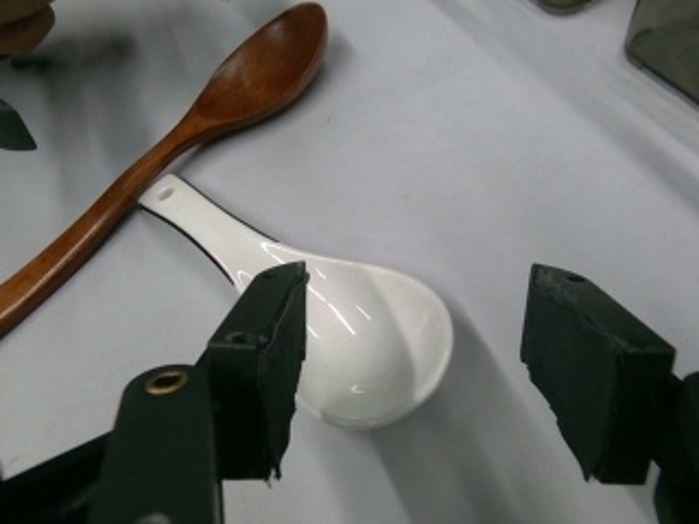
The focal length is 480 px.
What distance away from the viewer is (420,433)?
0.391ft

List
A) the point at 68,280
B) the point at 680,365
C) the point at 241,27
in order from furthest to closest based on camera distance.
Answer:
the point at 241,27 > the point at 68,280 > the point at 680,365

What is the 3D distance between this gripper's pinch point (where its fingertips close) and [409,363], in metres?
0.019

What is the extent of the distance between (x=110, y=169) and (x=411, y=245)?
13.2 cm

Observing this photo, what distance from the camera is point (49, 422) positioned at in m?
0.144

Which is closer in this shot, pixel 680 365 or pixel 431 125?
pixel 680 365

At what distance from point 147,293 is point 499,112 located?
0.137 m

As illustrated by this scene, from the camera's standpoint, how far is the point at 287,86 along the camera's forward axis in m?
0.182

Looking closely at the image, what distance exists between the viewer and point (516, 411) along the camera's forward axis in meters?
0.117

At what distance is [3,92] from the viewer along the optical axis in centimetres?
24.8

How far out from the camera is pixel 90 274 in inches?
6.73

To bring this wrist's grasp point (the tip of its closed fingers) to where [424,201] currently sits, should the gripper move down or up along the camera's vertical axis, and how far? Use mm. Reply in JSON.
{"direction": "up", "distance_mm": 26}

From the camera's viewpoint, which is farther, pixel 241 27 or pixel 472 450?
pixel 241 27

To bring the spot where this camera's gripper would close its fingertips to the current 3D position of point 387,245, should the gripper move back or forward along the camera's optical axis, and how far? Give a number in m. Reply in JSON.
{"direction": "forward", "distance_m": 0.038}

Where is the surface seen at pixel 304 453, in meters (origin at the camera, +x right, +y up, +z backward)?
(-0.011, -0.049, -0.123)

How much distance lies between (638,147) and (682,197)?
0.022 metres

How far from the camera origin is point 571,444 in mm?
75

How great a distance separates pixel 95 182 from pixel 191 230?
2.79 inches

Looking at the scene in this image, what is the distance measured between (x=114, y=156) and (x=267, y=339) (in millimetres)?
168

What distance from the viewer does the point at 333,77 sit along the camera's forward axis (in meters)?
0.198

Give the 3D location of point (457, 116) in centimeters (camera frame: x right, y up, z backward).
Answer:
(4.0, 5.3, -17.2)

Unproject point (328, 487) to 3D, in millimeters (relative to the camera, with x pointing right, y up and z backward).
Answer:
(-5, -56, -118)

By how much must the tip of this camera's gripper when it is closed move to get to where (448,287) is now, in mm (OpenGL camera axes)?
(16, -1, -26)

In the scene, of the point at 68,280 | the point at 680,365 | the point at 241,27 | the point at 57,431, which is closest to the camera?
the point at 680,365

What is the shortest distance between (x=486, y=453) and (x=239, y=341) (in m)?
0.075

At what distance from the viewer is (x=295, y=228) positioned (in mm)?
162

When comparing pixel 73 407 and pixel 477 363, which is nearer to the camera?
pixel 477 363
